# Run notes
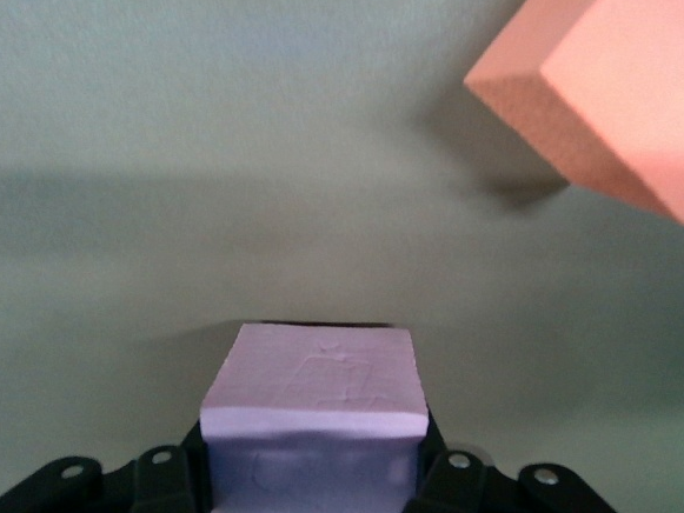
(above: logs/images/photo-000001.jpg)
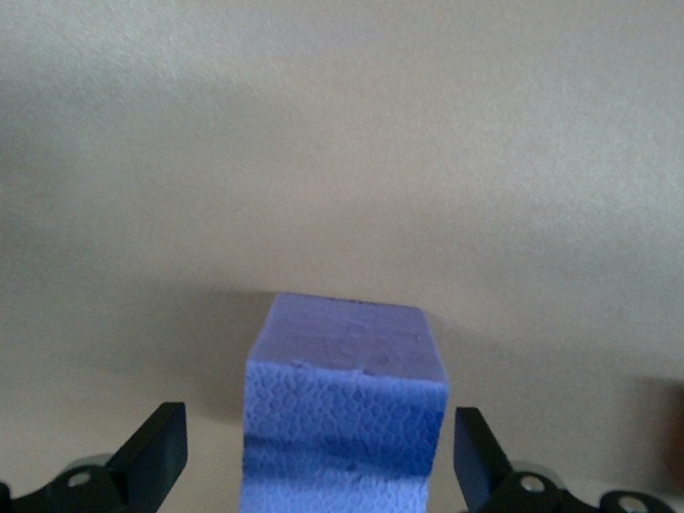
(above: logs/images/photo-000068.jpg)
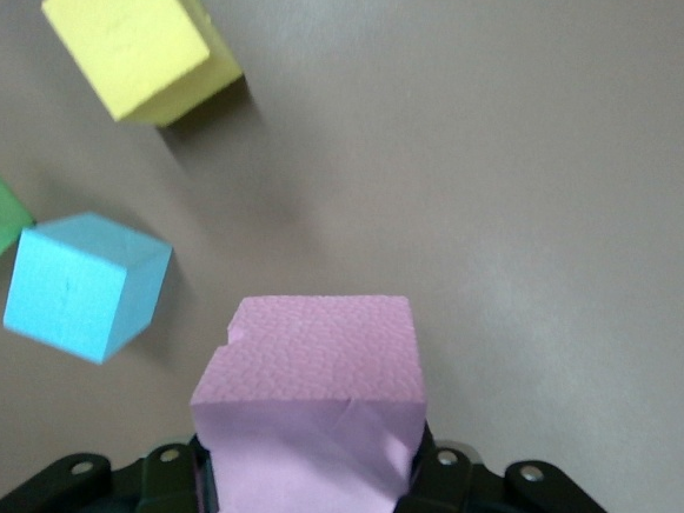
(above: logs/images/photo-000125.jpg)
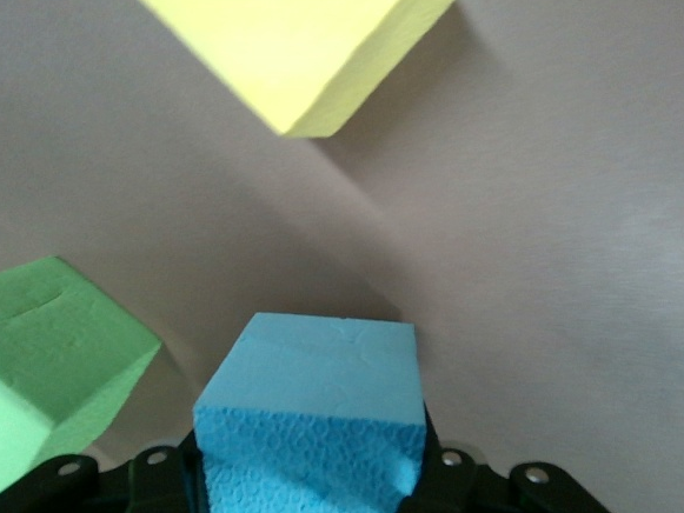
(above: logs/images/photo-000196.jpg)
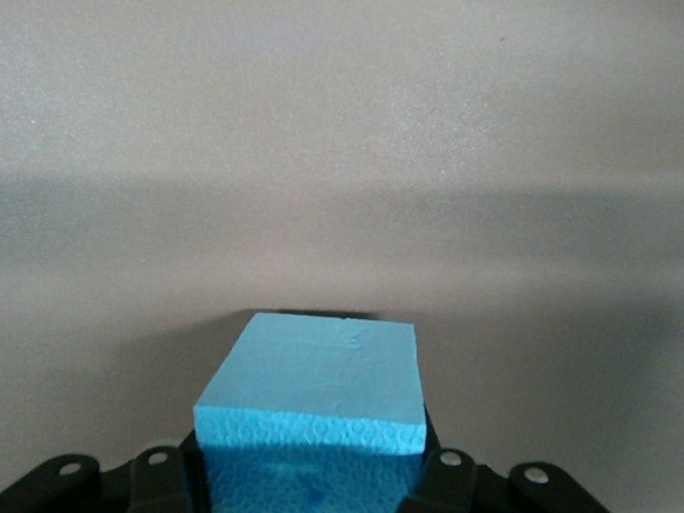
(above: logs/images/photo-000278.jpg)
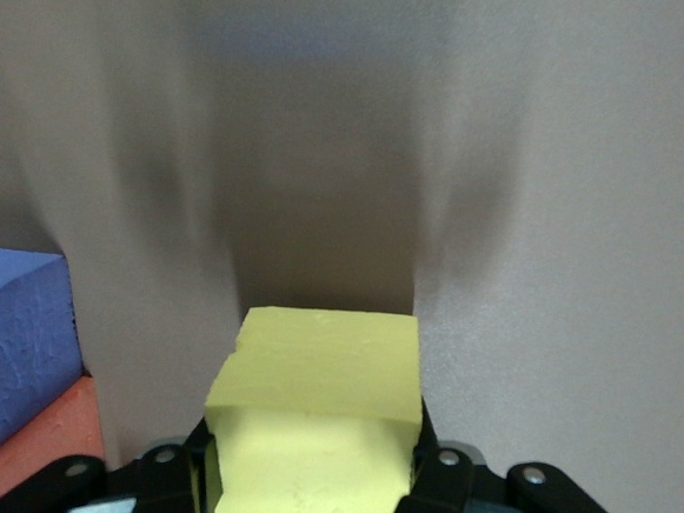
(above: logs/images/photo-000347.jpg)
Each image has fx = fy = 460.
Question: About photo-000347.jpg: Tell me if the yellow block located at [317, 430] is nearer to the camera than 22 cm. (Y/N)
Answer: Y

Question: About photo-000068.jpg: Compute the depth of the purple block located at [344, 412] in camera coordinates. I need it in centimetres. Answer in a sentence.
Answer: I'd say 12.9 cm.

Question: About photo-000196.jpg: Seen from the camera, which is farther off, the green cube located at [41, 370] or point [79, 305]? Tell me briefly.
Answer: Point [79, 305], by depth.

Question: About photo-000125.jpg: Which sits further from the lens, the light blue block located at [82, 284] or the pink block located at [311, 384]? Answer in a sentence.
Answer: The light blue block is the farther one.

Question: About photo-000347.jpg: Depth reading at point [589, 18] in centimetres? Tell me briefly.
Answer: About 13.9 cm from the camera.

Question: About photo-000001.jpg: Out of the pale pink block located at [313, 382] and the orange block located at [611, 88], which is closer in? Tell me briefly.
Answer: The orange block, by the look of it.

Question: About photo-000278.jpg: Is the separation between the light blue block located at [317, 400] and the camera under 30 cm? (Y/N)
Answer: Y

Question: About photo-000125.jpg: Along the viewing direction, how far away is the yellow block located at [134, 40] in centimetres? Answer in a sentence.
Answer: The depth is 21.8 cm.

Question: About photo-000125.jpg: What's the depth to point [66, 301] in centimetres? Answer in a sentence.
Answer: Its depth is about 24.9 cm.

